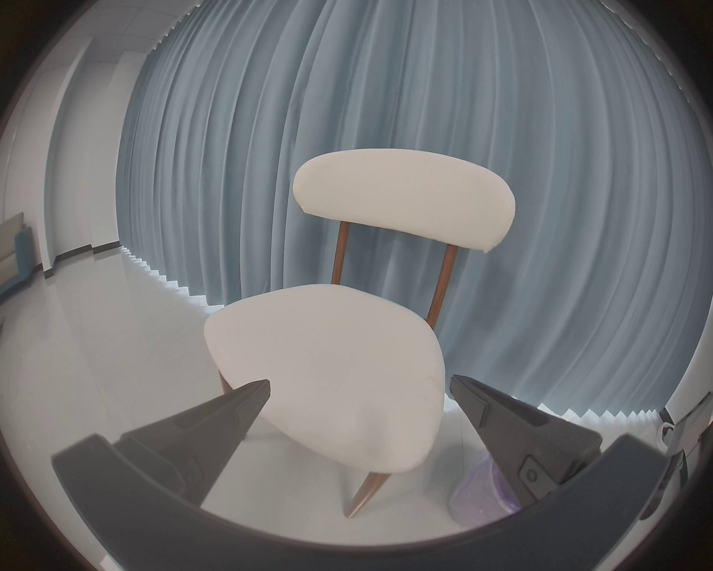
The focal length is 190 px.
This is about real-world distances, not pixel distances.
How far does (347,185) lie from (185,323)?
1.08 metres

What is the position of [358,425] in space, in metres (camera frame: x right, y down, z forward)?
(0.001, 0.150, 0.180)

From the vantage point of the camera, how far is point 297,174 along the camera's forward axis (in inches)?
15.37

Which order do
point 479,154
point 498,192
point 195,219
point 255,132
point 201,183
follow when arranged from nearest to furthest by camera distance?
point 498,192
point 479,154
point 255,132
point 201,183
point 195,219

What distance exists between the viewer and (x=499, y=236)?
0.28 metres

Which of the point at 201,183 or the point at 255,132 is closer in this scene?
the point at 255,132

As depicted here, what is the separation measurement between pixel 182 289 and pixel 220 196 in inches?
32.39

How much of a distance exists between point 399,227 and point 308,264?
0.37 m

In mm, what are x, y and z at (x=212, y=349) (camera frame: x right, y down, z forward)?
(-215, 94, 237)

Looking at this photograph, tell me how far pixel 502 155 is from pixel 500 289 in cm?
38.6

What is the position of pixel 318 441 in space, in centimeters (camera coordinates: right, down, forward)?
(-3.9, 15.7, 16.0)

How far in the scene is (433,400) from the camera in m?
0.22

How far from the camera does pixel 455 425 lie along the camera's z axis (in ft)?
1.91

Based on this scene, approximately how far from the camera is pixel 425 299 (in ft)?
1.99

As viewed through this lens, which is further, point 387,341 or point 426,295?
point 426,295

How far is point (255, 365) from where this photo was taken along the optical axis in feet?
0.74

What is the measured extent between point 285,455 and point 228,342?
451mm

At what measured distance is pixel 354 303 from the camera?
43.3 centimetres

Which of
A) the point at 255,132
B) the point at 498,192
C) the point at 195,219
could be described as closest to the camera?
the point at 498,192

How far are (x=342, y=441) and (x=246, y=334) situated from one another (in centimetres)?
20.9

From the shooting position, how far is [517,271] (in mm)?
464

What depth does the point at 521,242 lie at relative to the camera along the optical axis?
16.80 inches

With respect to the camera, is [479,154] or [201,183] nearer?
[479,154]
